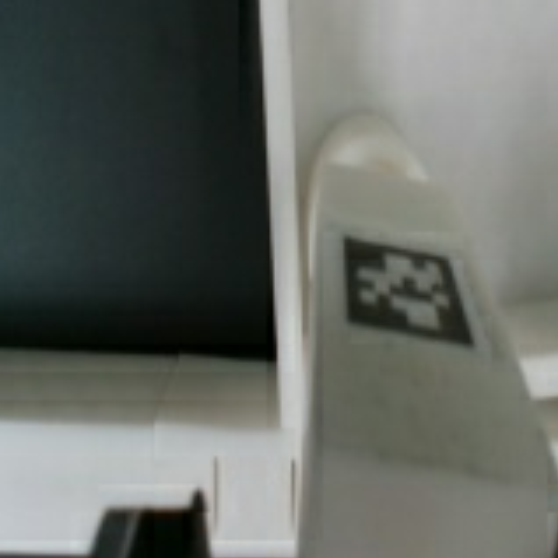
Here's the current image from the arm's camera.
Where along the depth axis is the point at 243,398, counting from the camera?
15.3 cm.
Say how far the point at 401,514 is from the point at 243,398.
8.3 cm.
Could you estimate how far the point at 328,43 is from the camera?
15.4 cm.
Give me the depth of the point at 401,514.
7.4 cm.
